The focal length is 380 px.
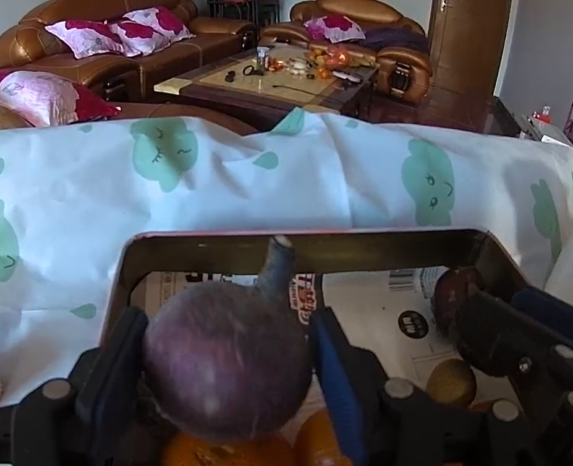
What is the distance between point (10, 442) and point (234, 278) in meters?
0.143

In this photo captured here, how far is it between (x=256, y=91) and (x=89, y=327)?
1.449 meters

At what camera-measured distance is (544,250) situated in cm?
24.4

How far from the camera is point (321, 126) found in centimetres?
23.4

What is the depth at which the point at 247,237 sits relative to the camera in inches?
6.93

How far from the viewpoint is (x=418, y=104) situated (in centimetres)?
305.6

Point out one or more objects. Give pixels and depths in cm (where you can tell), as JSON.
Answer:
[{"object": "metal tray", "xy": [300, 237]}, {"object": "round purple fruit", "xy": [228, 366], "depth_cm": 8.1}]

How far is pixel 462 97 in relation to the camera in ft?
12.381

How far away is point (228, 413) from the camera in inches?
3.10

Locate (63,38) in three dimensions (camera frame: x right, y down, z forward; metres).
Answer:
(-1.288, -1.175, 1.750)

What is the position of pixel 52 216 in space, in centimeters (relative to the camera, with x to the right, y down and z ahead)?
(-13.0, -0.8, 18.3)

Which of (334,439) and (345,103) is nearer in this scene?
(334,439)

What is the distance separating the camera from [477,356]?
0.118 m

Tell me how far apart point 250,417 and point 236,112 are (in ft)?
4.709

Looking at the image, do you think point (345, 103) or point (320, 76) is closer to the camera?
point (345, 103)

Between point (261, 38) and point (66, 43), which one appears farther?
point (261, 38)

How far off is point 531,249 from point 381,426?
0.786 ft

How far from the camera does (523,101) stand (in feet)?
9.787
